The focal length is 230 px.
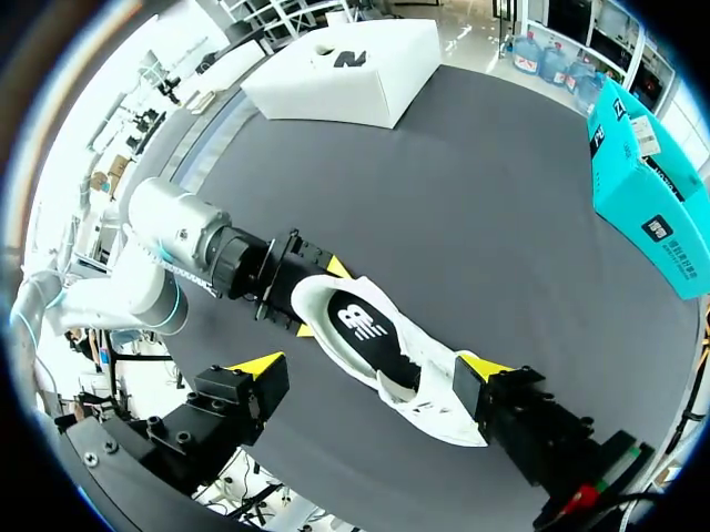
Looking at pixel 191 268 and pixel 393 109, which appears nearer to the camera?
pixel 191 268

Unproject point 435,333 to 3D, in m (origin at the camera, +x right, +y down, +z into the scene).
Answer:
(0.081, 0.077, 0.281)

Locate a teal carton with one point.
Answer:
(649,200)

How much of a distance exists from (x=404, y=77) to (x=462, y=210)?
269 mm

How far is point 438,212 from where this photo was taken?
0.32 metres

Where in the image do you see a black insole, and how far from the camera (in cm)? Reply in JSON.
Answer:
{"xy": [361, 324], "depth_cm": 26.7}

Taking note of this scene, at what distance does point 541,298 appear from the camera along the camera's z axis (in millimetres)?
252

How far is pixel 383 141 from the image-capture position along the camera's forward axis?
0.37 m

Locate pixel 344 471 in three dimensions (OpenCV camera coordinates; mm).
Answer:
(-42, 307, 260)

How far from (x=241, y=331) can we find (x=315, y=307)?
0.21 meters

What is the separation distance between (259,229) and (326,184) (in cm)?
15.2

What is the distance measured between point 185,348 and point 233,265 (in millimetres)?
391

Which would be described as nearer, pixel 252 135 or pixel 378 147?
pixel 378 147

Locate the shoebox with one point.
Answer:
(345, 72)

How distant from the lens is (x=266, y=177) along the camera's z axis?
421mm

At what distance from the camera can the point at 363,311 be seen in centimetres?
26.8

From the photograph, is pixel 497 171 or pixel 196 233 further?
pixel 497 171

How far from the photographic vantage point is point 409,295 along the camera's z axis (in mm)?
300

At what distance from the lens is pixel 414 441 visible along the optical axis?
0.829 feet

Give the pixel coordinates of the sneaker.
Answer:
[427, 388]

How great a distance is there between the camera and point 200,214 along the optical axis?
0.24m
